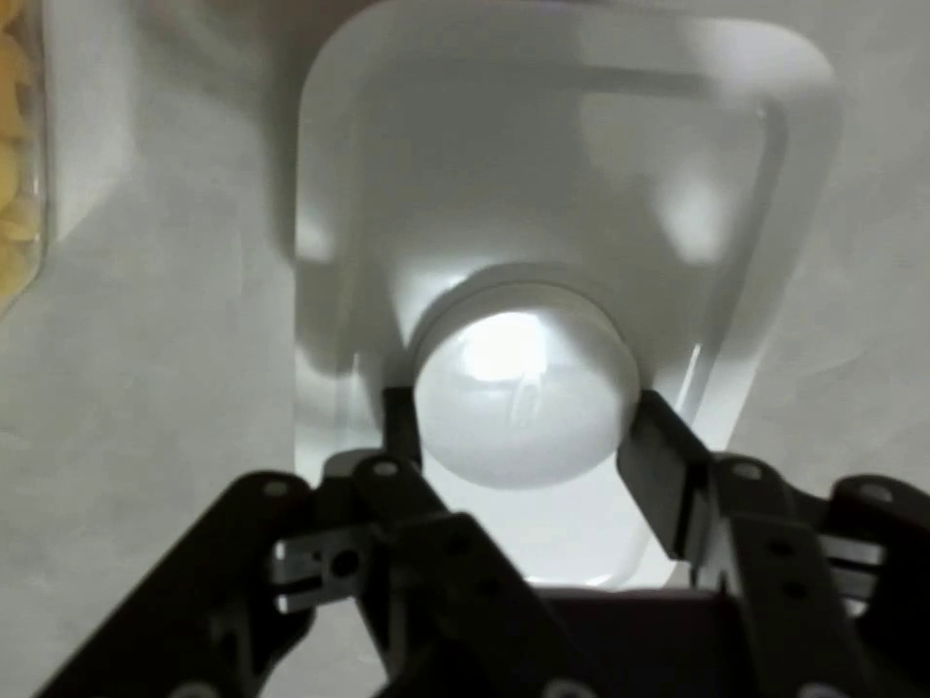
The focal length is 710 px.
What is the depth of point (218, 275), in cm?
29.5
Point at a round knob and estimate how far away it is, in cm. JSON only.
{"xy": [527, 386], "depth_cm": 15.7}
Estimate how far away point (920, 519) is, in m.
0.110
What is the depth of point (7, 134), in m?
0.241
